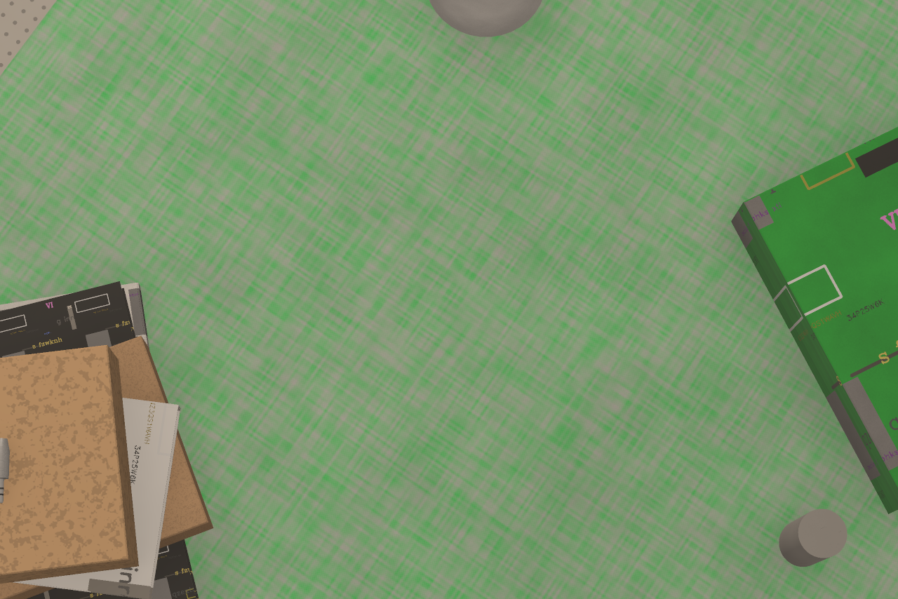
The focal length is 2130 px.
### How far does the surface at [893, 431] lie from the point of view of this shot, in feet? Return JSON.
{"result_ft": 4.3}

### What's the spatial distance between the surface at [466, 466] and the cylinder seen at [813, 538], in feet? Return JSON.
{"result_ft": 0.7}

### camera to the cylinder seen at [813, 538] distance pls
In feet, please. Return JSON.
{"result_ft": 4.2}

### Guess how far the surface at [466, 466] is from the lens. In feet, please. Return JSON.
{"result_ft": 4.5}

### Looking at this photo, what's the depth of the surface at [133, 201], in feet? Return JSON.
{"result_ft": 4.6}

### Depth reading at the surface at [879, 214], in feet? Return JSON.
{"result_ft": 4.4}

